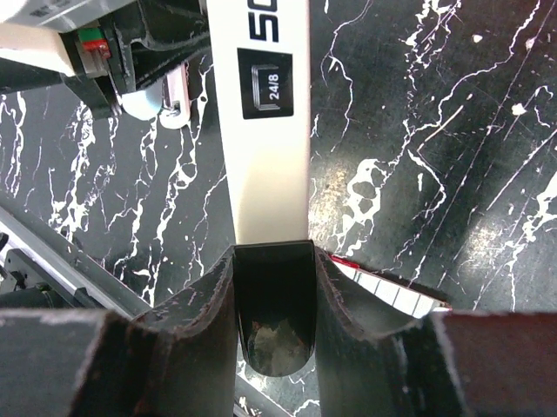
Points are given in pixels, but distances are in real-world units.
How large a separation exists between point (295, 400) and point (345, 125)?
8.22 inches

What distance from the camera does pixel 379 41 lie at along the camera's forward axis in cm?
22.4

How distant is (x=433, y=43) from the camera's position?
0.687 ft

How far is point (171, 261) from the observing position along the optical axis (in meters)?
0.313

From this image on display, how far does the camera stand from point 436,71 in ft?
0.686

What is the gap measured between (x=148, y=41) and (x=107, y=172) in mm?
261

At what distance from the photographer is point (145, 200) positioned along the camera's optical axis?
12.82 inches

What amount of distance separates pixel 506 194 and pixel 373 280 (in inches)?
3.68

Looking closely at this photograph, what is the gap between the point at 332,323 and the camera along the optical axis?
69 millimetres

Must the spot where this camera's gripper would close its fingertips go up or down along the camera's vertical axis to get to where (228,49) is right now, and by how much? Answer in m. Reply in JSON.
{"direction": "up", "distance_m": 0.063}

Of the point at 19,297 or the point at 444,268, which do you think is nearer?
the point at 444,268

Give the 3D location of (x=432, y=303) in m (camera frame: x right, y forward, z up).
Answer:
(0.092, 0.208, -0.056)

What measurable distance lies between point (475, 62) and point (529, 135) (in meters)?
0.053

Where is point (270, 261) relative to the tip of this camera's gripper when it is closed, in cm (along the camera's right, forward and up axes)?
(-0.2, -3.9, 0.4)

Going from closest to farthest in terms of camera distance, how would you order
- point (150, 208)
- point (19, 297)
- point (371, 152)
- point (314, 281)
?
point (314, 281) → point (371, 152) → point (150, 208) → point (19, 297)

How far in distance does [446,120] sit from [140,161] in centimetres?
26.5

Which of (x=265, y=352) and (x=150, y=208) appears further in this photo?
(x=150, y=208)

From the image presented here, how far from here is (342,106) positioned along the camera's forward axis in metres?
0.237

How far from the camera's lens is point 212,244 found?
29.1cm

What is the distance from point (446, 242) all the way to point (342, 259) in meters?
0.068

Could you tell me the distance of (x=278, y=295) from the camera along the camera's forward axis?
110mm

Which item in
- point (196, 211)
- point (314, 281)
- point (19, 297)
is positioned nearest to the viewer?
point (314, 281)

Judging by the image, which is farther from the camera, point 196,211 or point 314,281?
point 196,211

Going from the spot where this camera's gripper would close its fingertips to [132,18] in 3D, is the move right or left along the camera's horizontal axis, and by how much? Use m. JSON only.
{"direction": "left", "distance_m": 0.050}

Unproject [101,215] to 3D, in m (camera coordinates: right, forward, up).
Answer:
(-0.190, 0.356, -0.004)

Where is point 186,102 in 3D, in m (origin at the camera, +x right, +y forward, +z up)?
(-0.082, 0.293, 0.094)

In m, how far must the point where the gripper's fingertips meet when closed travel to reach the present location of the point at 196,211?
0.167
